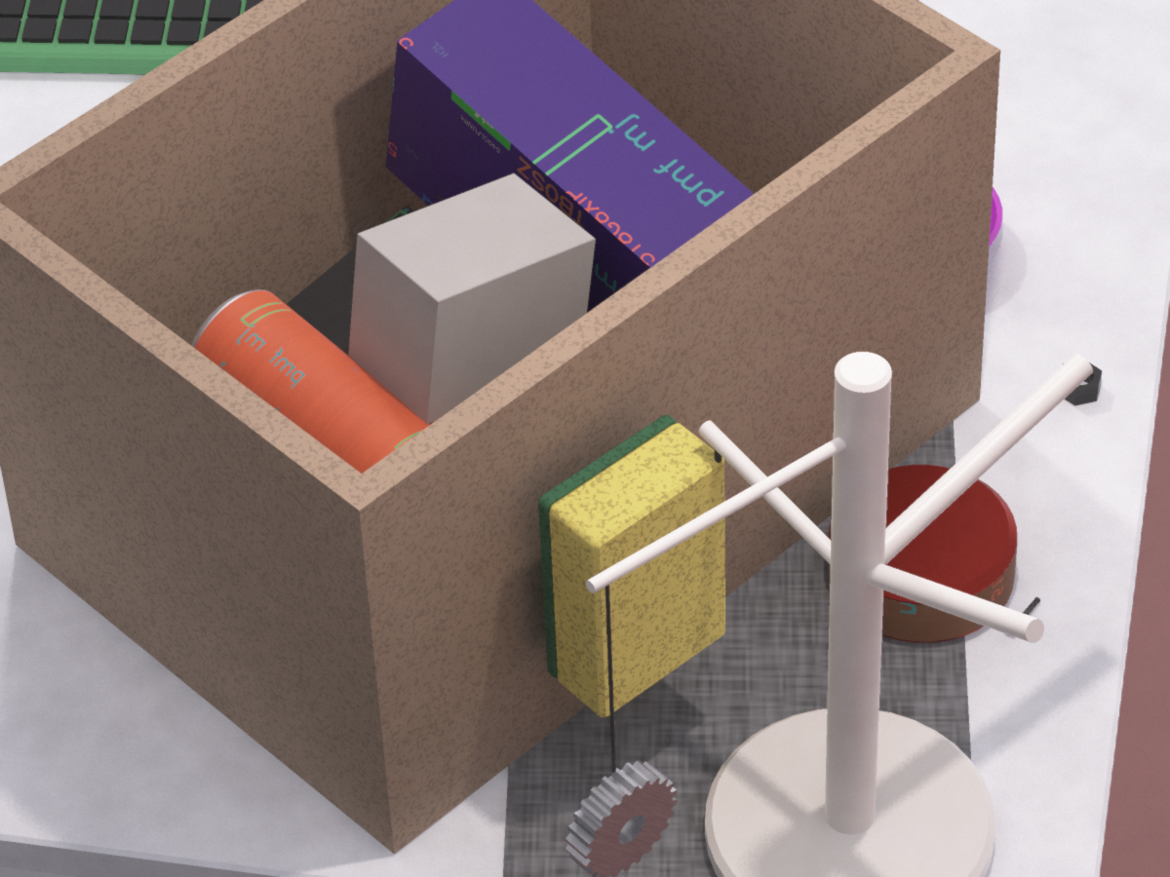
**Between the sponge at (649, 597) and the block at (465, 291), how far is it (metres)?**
Going straight from the block at (465, 291) to the sponge at (649, 597) covers 0.15 m.

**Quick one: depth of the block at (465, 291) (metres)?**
The camera sees the block at (465, 291) at a depth of 1.69 m.

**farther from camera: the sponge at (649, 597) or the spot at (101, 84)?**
As for the sponge at (649, 597) and the spot at (101, 84), the farther away is the spot at (101, 84).

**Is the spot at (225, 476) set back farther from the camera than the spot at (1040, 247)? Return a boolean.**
false

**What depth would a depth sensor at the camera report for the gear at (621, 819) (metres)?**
By my estimate, the gear at (621, 819) is 1.59 m from the camera.

